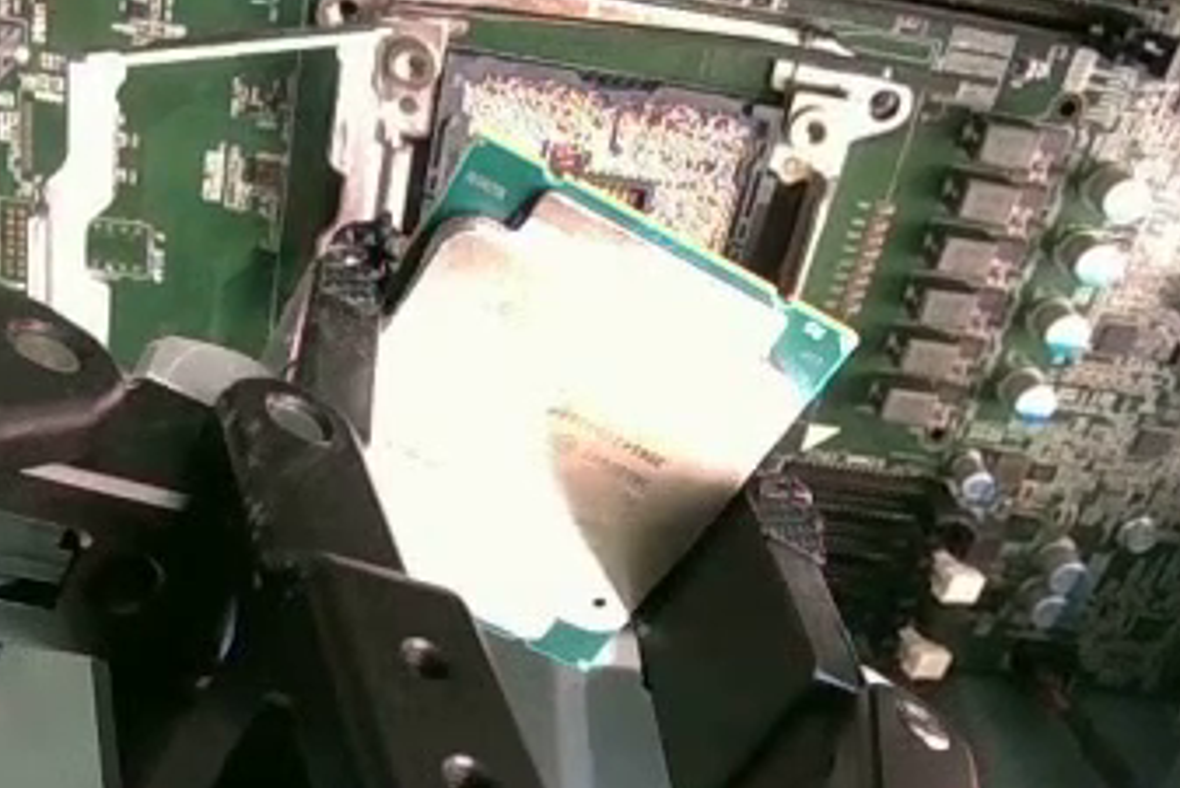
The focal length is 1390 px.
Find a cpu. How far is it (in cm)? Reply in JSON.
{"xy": [611, 401], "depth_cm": 14.4}
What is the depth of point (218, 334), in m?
0.266
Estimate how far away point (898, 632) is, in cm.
29.1
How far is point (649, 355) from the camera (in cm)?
14.2
